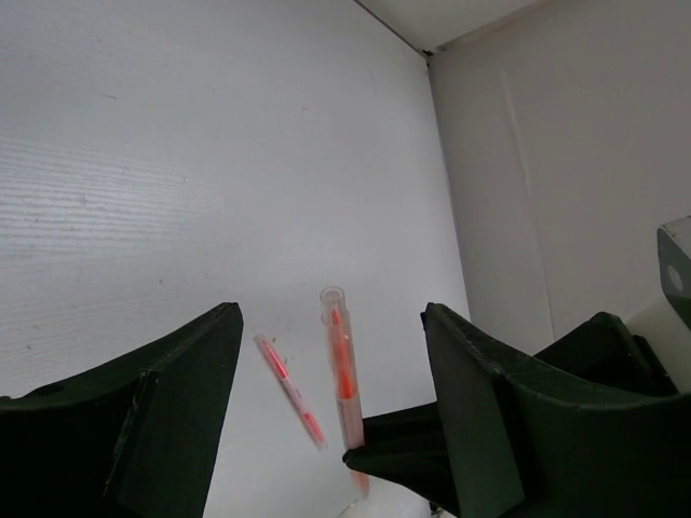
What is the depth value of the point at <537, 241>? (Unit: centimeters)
87.9 centimeters

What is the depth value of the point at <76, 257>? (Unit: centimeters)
28.5 centimeters

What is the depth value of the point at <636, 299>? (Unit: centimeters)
78.6 centimeters

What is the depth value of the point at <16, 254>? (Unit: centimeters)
25.8 centimeters

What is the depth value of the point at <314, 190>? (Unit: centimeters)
51.4 centimeters

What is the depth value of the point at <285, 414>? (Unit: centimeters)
41.7 centimeters

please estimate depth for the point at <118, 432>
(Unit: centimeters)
7.0 centimeters

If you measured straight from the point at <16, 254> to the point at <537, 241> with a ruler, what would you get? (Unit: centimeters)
86.3 centimeters

